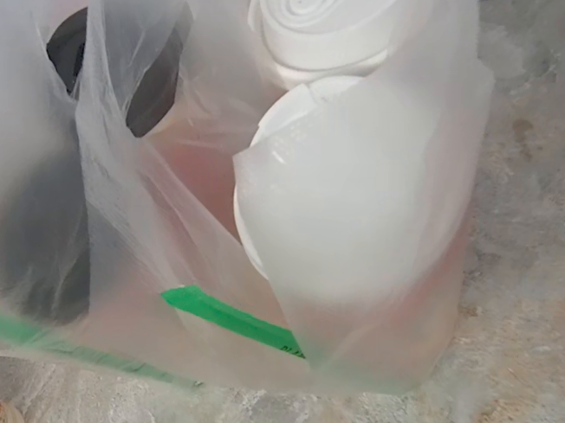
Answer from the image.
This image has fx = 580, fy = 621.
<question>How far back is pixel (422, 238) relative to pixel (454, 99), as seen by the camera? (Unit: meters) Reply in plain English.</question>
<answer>The depth of pixel (422, 238) exceeds that of pixel (454, 99) by 0.03 meters.</answer>
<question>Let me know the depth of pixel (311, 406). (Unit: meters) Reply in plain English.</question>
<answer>From where the picture was taken, pixel (311, 406) is about 0.38 meters away.</answer>
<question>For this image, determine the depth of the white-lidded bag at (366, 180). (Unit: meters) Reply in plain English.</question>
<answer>Looking through the camera, the white-lidded bag at (366, 180) is about 0.18 meters away.</answer>
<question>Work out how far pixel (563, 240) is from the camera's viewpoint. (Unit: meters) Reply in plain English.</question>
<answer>Pixel (563, 240) appears at a camera distance of 0.39 meters.</answer>
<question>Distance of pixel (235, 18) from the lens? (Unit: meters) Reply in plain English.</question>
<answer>Relative to the camera, pixel (235, 18) sits at a depth of 0.28 meters.</answer>
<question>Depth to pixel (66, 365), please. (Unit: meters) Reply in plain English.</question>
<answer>From the lens, pixel (66, 365) is about 0.44 meters away.</answer>
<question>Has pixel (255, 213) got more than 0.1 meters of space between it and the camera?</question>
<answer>yes</answer>
